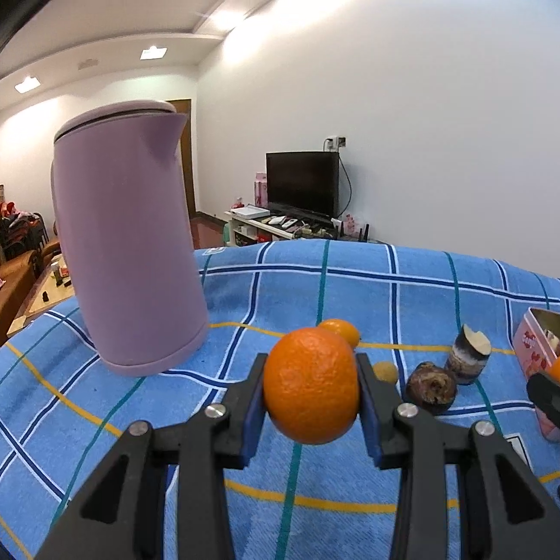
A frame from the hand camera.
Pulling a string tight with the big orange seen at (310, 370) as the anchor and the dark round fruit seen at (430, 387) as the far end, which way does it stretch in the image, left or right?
right
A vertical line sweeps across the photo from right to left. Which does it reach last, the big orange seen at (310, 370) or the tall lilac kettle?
the tall lilac kettle
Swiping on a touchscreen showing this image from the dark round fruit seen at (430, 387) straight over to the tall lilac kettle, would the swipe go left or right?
left
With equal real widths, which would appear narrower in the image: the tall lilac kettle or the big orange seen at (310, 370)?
the tall lilac kettle
